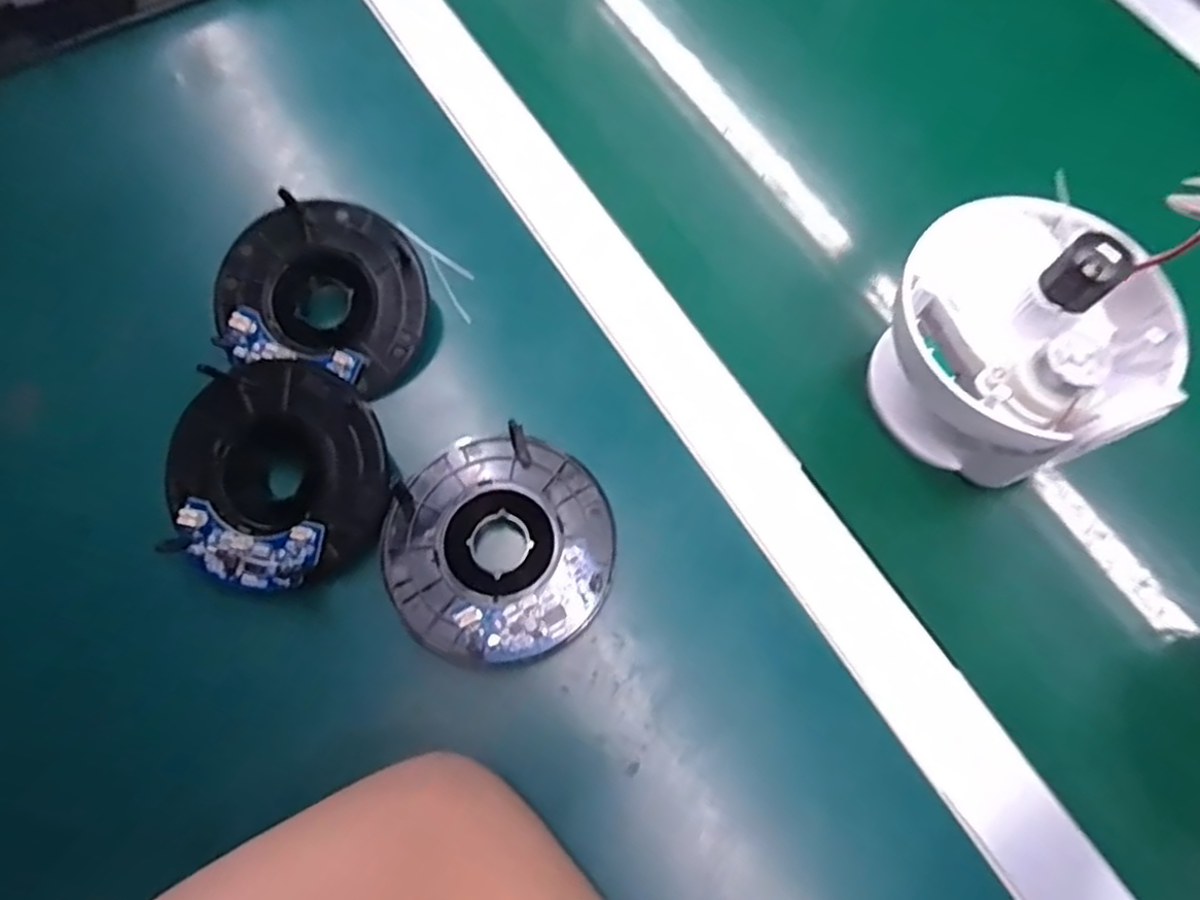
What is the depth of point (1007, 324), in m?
0.27
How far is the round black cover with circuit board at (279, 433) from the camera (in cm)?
31.6
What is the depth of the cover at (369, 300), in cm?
34.6
